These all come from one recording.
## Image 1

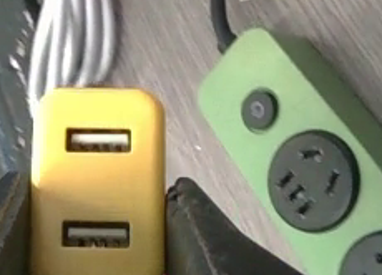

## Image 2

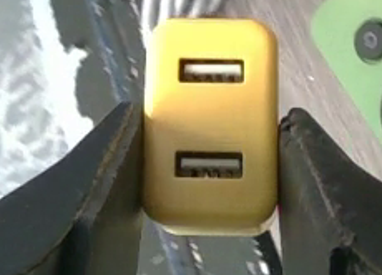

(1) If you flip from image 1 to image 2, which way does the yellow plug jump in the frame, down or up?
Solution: Up.
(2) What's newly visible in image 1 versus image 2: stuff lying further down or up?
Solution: Up.
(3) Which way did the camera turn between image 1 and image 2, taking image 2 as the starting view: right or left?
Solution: Right.
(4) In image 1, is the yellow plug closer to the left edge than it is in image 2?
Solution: Yes.
